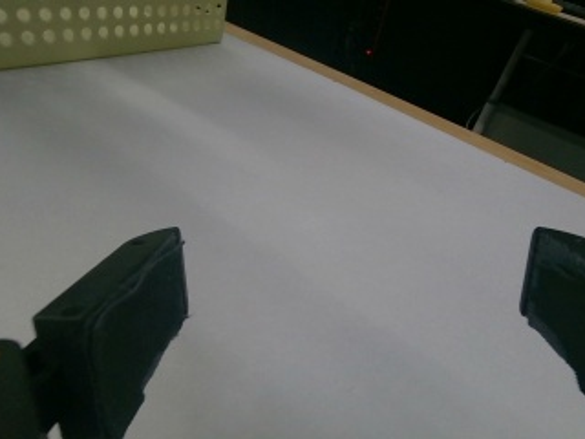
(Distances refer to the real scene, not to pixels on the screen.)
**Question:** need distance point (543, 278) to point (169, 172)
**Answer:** 212 millimetres

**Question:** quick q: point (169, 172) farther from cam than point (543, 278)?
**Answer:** yes

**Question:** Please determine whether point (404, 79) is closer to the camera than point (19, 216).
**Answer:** no

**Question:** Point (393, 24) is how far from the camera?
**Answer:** 1788 millimetres

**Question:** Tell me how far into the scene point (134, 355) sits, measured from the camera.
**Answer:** 73 millimetres

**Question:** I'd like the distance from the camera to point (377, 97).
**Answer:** 491 millimetres

